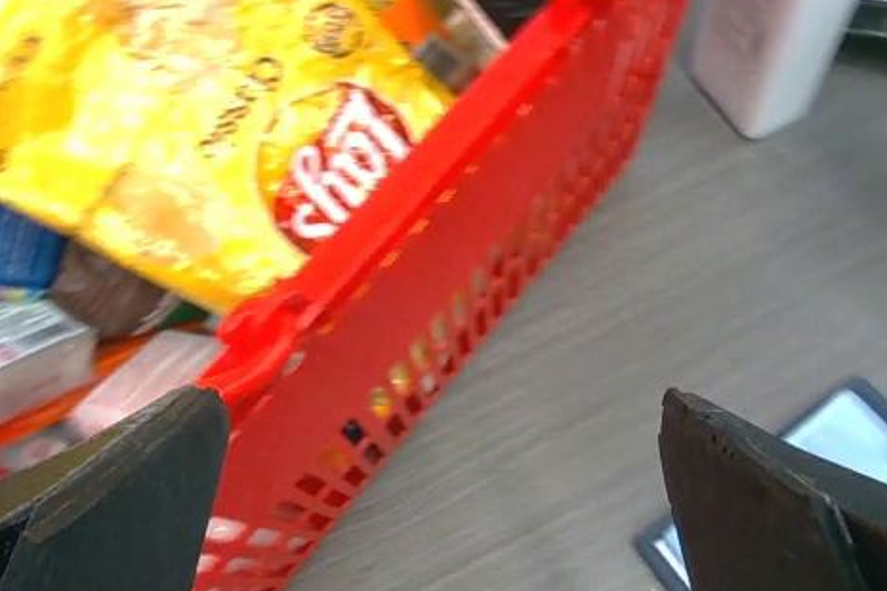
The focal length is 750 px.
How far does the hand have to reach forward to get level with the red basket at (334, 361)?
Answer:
About 0.077 meters
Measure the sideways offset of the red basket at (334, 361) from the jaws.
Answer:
Left by 0.040 meters
